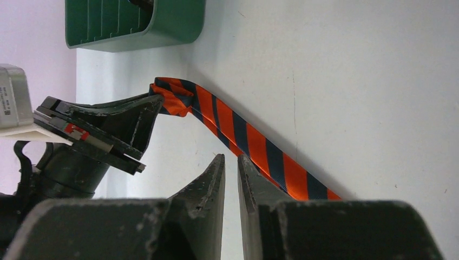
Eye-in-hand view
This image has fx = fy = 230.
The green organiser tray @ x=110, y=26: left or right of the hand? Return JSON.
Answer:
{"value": "left"}
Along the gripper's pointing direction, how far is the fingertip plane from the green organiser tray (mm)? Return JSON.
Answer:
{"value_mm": 300}
